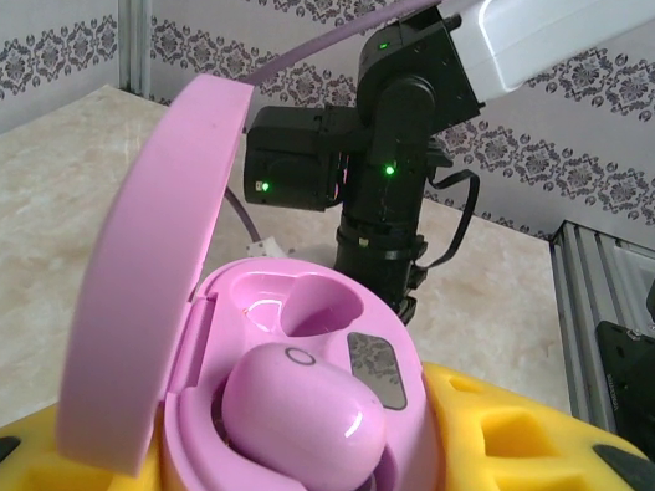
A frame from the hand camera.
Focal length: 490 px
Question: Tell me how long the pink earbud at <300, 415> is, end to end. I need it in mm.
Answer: around 22 millimeters

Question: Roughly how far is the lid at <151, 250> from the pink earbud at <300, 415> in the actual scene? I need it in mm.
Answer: 27 millimeters

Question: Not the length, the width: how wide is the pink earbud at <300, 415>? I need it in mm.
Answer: Looks like 15 millimeters.

